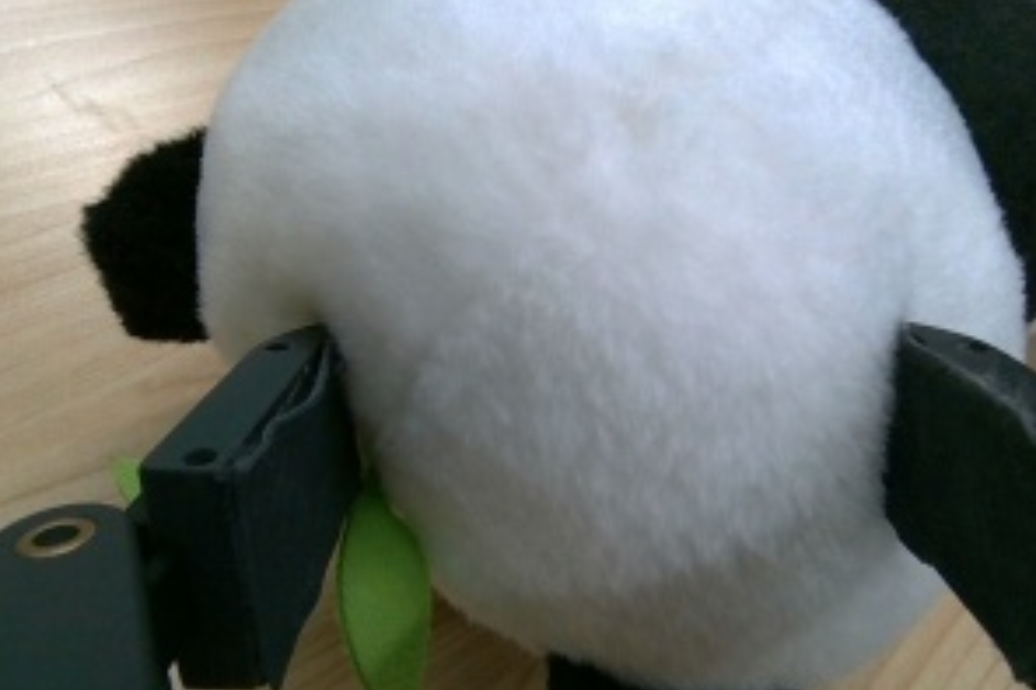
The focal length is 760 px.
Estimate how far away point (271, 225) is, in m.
0.093
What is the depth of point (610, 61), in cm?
8.8
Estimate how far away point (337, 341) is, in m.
0.094
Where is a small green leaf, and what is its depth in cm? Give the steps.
Location: (383, 611)
Opposite edges: (337, 600), (432, 600)
Apparent size = 432 − 337 = 95 px
Real size ≈ 1.1 cm
Depth = focal length × real size / apparent size = 760 × 1.1 / 95 = 8.8 cm
